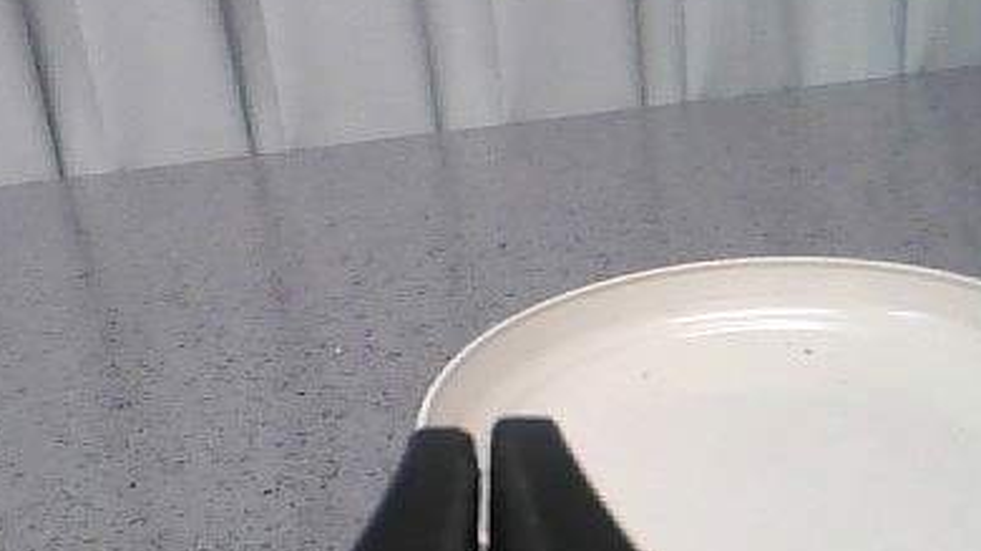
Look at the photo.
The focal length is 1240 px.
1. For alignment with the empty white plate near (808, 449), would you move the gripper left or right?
Right
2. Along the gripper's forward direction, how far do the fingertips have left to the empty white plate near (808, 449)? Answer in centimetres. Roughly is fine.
20 cm
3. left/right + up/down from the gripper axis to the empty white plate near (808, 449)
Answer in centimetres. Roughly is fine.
10 cm right, then 13 cm down
